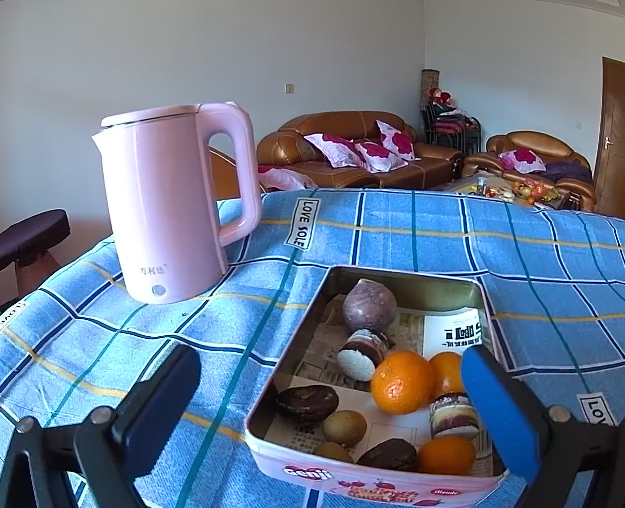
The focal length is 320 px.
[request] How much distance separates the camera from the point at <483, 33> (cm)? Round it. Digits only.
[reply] 304
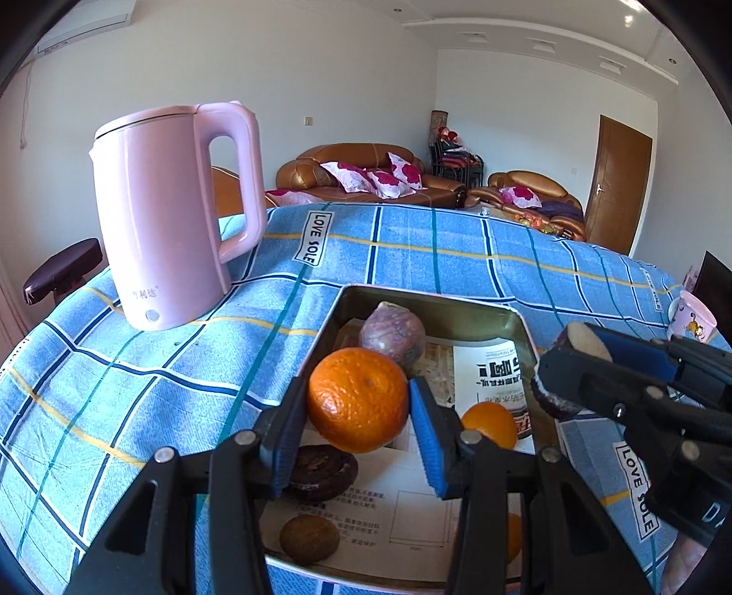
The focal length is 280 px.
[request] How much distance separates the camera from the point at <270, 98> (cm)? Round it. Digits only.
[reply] 179
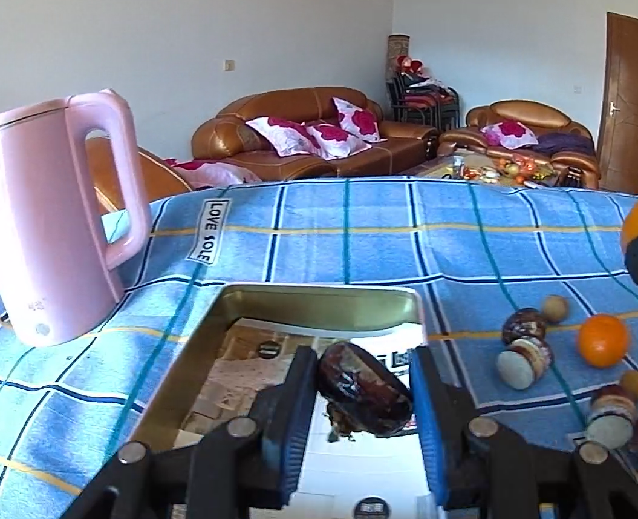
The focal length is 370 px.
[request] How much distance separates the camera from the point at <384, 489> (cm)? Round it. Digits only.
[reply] 17
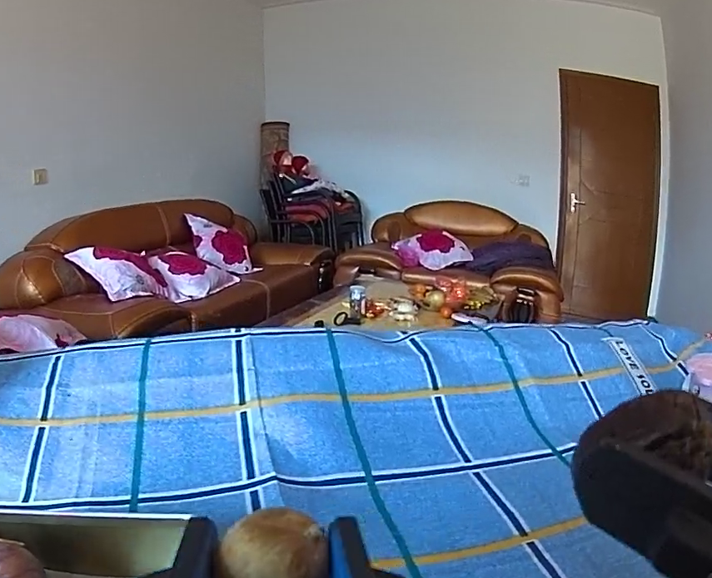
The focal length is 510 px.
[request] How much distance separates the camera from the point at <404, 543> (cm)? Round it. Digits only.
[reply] 26
